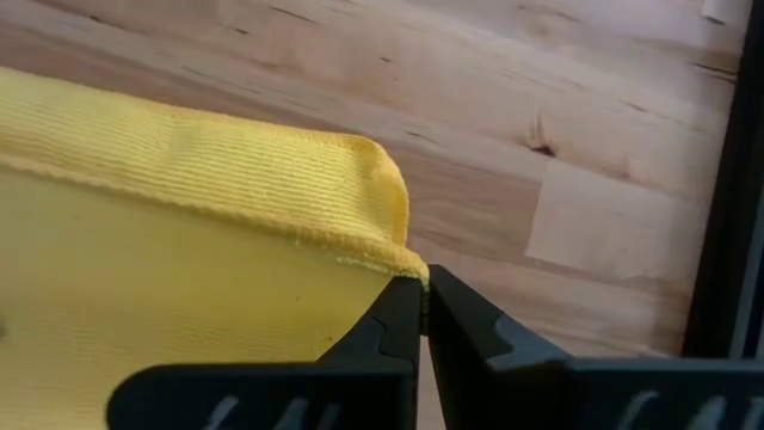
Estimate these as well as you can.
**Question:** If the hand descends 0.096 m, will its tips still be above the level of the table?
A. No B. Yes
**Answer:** A.

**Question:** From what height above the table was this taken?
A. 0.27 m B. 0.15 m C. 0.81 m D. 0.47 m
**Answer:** B.

